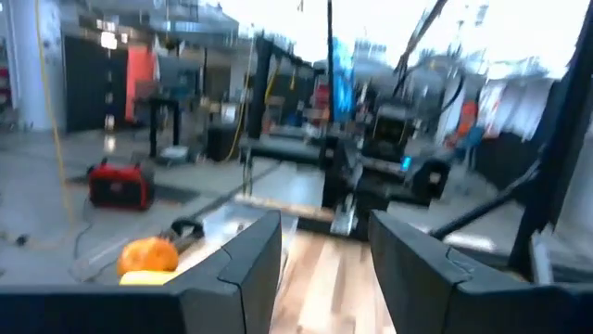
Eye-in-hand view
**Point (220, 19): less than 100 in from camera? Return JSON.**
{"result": false}

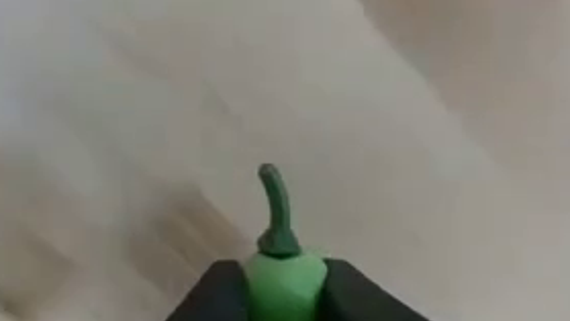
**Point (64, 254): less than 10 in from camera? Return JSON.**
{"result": true}

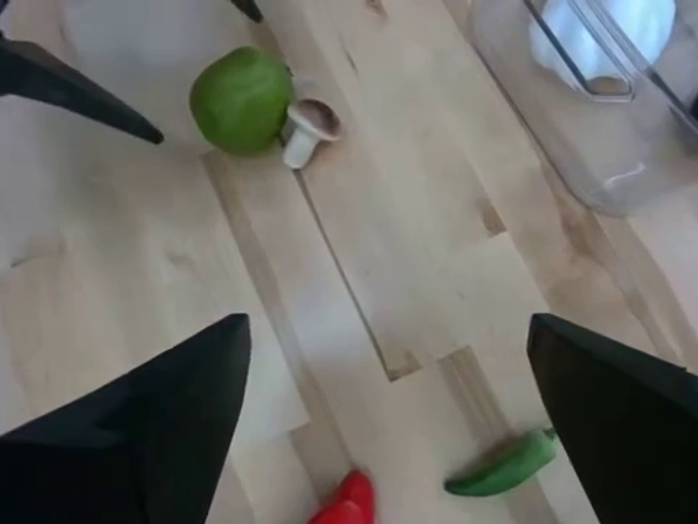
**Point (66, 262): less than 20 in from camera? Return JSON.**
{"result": true}

